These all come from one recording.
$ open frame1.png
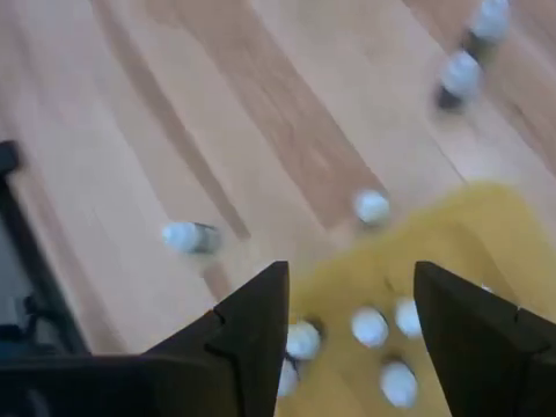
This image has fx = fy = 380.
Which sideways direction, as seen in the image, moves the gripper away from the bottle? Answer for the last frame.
right
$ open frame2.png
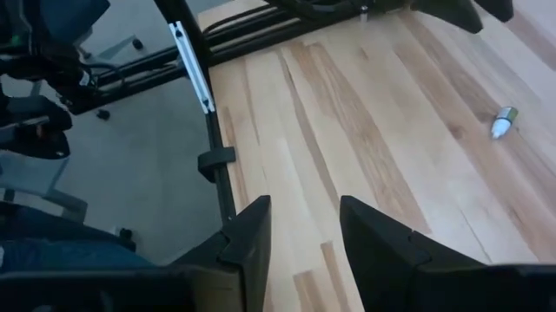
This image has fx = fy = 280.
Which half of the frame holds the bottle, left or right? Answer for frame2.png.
right
